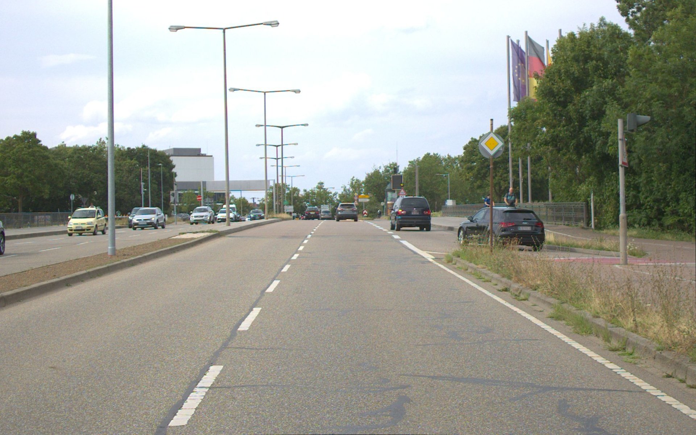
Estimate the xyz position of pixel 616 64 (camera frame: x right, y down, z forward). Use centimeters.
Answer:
(1083, -592, 4971)

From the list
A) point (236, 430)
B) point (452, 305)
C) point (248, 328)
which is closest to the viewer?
point (236, 430)

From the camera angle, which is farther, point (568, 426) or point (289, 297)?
point (289, 297)

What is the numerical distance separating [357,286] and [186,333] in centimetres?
752

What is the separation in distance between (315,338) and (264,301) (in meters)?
4.73

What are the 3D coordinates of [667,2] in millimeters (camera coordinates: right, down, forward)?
(12434, -8084, 47989)

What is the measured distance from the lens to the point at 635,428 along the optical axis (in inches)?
336

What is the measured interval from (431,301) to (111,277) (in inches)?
305

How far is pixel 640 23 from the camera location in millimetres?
48063

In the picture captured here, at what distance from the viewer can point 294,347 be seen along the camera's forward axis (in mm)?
12795

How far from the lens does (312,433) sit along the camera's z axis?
8.23 meters

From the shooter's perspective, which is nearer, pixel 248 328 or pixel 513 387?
pixel 513 387

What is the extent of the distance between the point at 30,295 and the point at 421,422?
35.8 feet

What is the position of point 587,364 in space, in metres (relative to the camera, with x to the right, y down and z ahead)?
(2.27, 1.42, 11.67)

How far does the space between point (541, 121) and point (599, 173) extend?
4.07 meters

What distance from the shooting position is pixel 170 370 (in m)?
11.1

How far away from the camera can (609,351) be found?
12.7 metres

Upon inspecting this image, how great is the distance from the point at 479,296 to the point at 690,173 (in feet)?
88.1

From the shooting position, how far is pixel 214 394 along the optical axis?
971 centimetres

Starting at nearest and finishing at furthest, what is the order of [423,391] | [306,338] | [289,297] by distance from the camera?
1. [423,391]
2. [306,338]
3. [289,297]

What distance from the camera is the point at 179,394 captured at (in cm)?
982

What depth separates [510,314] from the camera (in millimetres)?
16550

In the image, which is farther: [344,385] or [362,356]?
[362,356]
